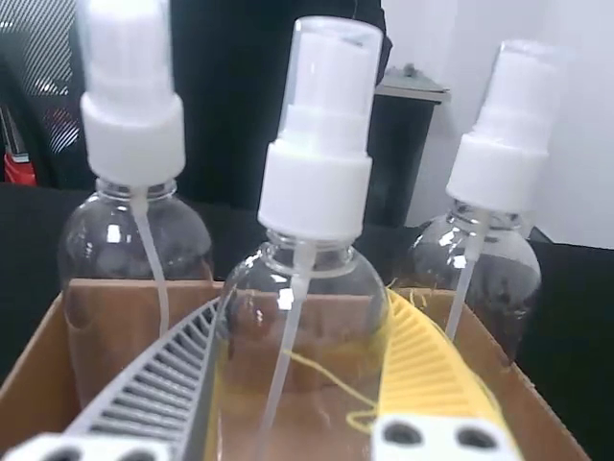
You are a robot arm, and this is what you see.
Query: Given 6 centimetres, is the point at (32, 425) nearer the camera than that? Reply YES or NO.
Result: NO
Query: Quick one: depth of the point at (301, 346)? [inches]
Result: 3.8 inches
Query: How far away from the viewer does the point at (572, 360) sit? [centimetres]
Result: 26.6 centimetres
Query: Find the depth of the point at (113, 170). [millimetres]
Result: 109 millimetres
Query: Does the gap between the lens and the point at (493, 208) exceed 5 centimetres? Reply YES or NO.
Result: YES
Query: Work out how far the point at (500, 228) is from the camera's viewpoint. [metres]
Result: 0.108 metres
